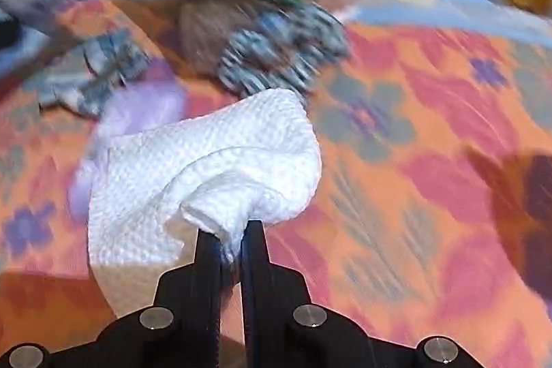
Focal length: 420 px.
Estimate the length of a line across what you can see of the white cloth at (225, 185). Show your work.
True span: about 9.0 cm
Opposite edges: (88, 237), (320, 150)
Apparent span = sqrt((320 - 88)^2 + (237 - 150)^2) = 248 px
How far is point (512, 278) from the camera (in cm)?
15.5
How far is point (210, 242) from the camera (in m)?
0.114
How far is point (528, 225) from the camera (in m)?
0.171
